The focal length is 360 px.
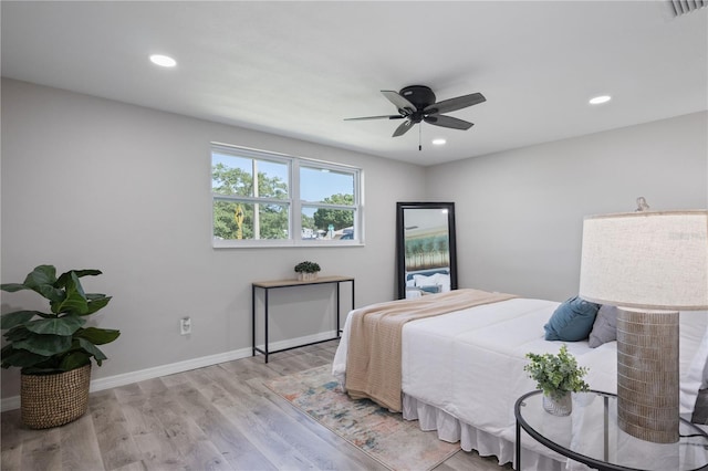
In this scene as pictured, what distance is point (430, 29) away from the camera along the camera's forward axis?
83.5 inches

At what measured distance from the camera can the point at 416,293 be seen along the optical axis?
18.0ft

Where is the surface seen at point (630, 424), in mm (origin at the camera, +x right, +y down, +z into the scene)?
(908, 620, 1187)

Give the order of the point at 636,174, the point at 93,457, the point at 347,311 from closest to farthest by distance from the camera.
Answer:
the point at 93,457 < the point at 636,174 < the point at 347,311

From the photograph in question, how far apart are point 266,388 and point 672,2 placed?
12.1 feet

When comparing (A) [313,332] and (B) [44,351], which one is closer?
(B) [44,351]

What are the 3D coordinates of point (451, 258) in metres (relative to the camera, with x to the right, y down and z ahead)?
(1.51, 0.35, 5.57)

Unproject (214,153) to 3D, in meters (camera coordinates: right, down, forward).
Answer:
(-1.51, -0.89, 3.90)

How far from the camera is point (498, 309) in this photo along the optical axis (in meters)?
3.05

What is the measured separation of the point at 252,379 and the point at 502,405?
88.1 inches

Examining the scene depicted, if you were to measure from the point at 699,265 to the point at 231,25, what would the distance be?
236 cm

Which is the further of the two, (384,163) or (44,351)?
(384,163)

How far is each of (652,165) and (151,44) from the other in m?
4.69

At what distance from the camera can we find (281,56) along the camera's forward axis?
2428 mm

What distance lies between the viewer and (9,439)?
230cm

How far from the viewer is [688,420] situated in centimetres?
145

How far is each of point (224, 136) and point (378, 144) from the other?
1882 millimetres

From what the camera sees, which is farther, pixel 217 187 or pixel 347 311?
pixel 347 311

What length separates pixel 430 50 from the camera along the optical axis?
2.35 meters

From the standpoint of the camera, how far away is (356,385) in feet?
9.24

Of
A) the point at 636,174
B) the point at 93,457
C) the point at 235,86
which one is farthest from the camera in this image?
the point at 636,174

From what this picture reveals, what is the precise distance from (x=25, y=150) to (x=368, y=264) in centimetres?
379

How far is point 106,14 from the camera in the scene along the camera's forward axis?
1.98 m
